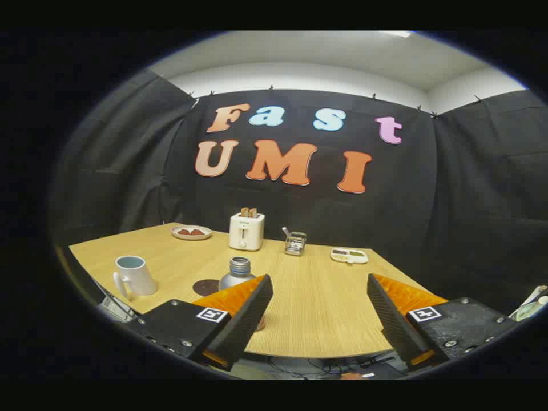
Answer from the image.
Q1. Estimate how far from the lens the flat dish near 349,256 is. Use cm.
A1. 74.7

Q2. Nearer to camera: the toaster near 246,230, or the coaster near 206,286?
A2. coaster

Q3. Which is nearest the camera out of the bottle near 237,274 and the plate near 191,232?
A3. bottle

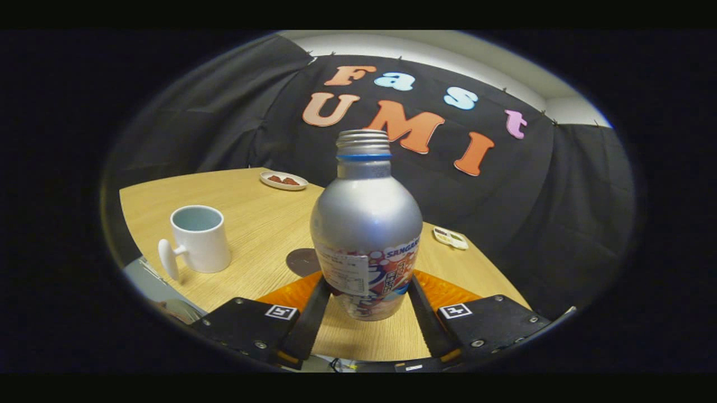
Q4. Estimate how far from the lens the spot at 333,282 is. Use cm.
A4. 11.0

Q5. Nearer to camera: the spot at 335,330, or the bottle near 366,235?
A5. bottle near 366,235

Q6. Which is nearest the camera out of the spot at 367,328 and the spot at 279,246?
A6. spot at 367,328

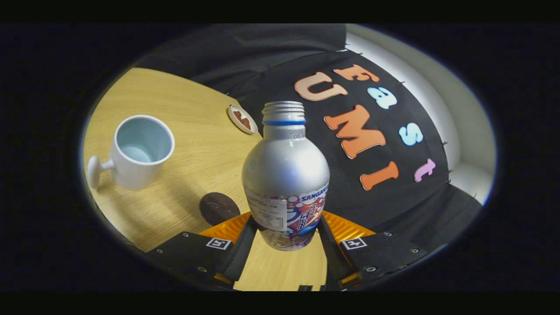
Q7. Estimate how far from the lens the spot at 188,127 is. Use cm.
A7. 29.4

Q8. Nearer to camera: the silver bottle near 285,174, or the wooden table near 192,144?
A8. silver bottle

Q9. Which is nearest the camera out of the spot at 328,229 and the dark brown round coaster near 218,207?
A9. spot at 328,229

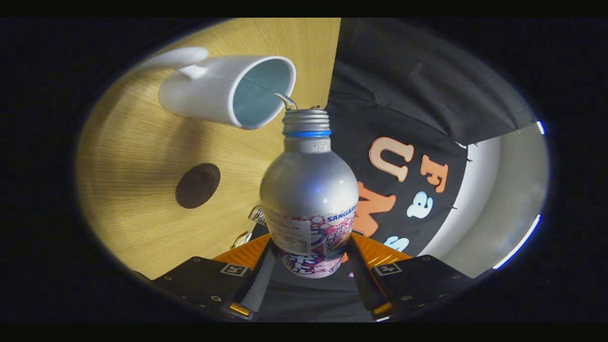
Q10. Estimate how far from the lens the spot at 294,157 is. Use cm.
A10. 9.5

